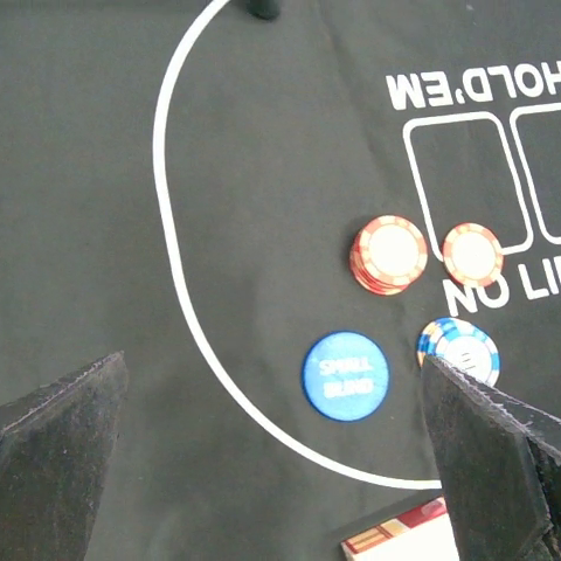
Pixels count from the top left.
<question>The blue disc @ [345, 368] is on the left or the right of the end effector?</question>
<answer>Right.</answer>
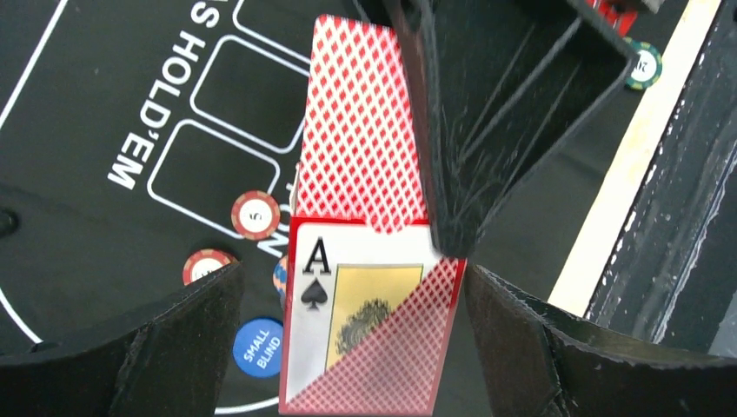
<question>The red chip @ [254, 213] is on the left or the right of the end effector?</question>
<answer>Left.</answer>
